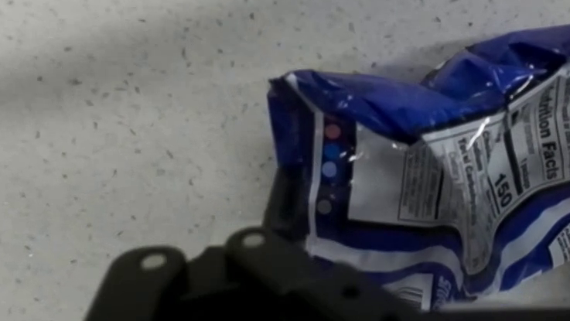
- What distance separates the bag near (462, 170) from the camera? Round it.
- 6 inches
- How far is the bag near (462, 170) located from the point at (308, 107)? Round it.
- 2 inches
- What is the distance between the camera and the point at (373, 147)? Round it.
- 6 inches
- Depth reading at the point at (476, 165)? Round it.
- 6 inches
